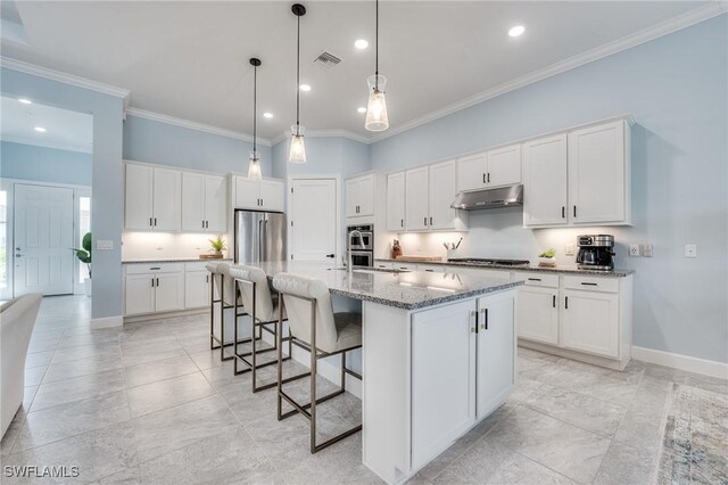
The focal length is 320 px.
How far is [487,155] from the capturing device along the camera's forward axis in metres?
4.04

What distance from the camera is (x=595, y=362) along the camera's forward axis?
299cm

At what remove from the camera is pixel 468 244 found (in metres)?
4.55

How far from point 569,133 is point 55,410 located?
4893 millimetres

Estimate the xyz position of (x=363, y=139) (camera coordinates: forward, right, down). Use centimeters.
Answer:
(611, -1, -196)

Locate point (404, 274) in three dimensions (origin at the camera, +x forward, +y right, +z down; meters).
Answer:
(2.51, 0.32, 0.25)

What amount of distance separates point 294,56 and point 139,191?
10.3 feet

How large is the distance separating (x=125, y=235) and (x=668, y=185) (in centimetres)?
685

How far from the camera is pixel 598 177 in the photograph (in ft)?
10.2

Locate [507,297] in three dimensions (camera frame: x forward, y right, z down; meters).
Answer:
(2.07, 0.93, 0.35)

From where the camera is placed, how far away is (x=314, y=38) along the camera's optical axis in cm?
320

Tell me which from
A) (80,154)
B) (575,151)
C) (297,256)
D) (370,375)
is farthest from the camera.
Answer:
(80,154)

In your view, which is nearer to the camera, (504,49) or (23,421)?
(23,421)

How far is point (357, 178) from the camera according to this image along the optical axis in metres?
5.58

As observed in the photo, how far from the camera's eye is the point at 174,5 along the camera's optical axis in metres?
2.76

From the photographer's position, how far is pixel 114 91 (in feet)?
13.9

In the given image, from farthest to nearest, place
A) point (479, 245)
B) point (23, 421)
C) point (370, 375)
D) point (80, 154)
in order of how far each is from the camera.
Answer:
point (80, 154), point (479, 245), point (23, 421), point (370, 375)

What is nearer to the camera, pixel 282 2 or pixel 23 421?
pixel 23 421

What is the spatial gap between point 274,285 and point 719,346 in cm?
370

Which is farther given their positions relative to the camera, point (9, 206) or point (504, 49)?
point (9, 206)

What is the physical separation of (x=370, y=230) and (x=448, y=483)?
4087 millimetres

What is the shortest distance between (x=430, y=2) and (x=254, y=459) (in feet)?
11.6

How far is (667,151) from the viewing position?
2975 millimetres
